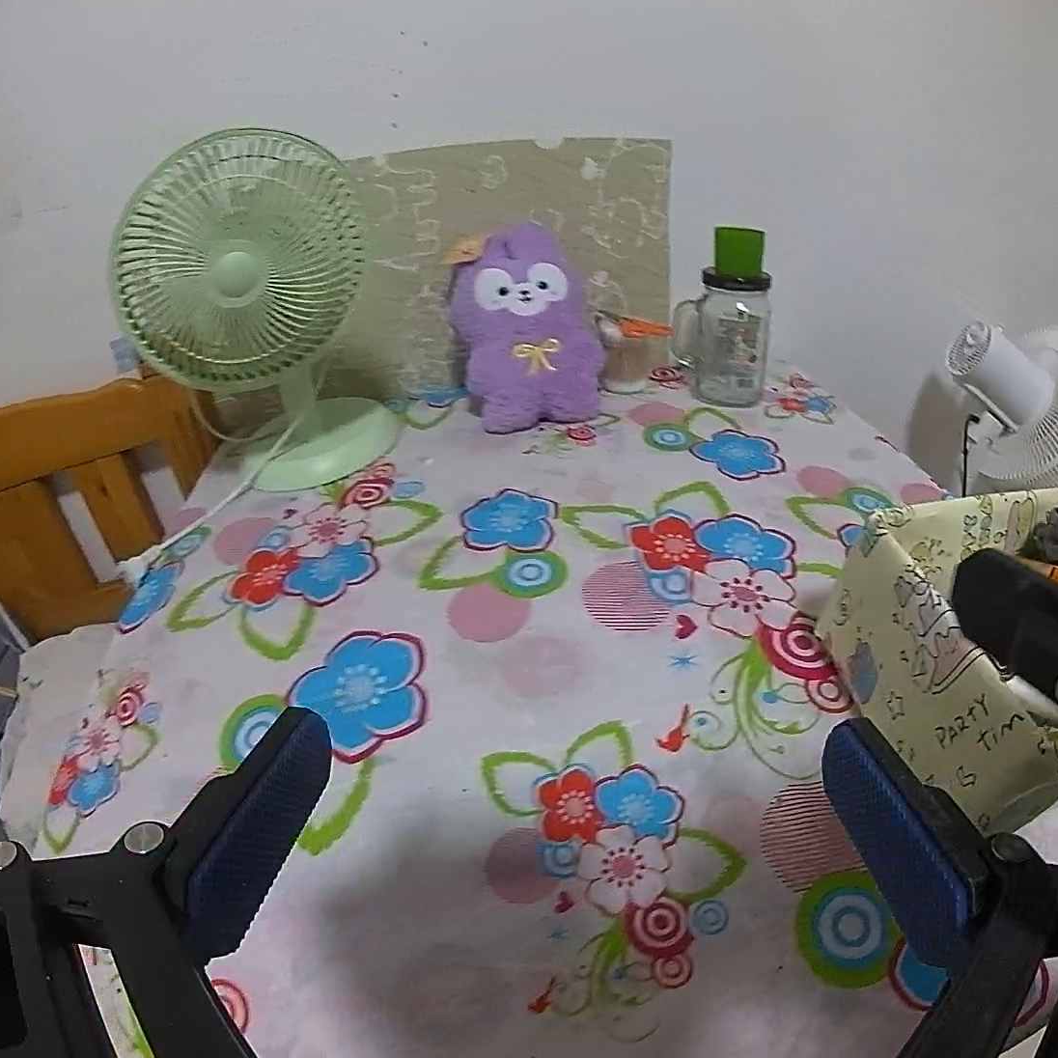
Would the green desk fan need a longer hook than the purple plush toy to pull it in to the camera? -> no
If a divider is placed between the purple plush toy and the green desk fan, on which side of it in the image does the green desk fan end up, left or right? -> left
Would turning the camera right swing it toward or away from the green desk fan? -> away from
